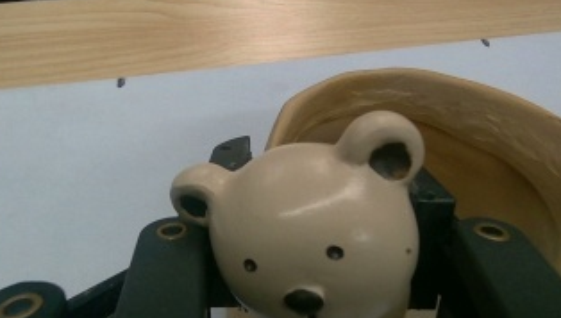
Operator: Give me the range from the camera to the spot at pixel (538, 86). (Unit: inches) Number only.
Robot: 8.2
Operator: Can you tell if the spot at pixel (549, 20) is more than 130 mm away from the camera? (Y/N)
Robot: Y
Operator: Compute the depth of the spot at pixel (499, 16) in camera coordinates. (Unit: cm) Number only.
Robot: 27.5
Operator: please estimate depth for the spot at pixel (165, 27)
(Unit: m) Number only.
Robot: 0.248
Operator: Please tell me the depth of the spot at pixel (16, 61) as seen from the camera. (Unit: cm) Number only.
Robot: 22.3
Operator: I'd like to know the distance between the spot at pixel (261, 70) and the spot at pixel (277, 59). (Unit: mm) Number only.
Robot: 38
